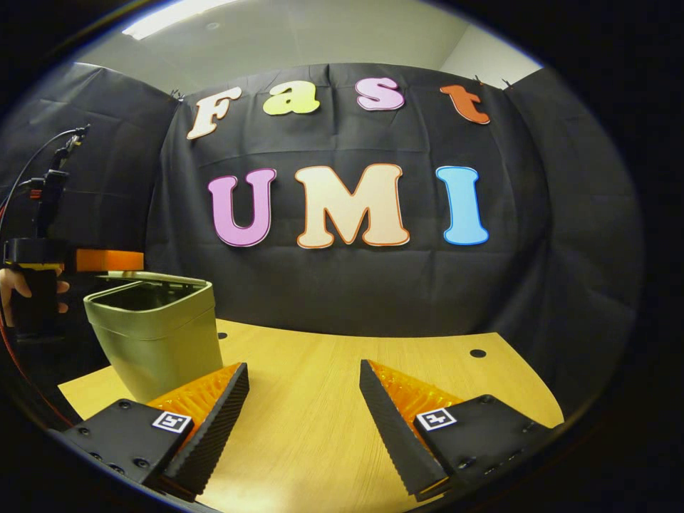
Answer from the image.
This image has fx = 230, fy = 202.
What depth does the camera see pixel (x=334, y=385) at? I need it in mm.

Pixel (x=334, y=385) sits about 477 millimetres away.

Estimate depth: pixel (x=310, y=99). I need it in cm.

Roughly 73.8 centimetres.

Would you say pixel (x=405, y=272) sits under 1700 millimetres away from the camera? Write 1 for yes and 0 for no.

1

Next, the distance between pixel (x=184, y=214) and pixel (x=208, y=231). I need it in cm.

16.3 centimetres or so.

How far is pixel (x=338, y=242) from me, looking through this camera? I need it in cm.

Maybe 76.1 centimetres.

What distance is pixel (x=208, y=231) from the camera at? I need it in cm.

Close to 79.9 centimetres.

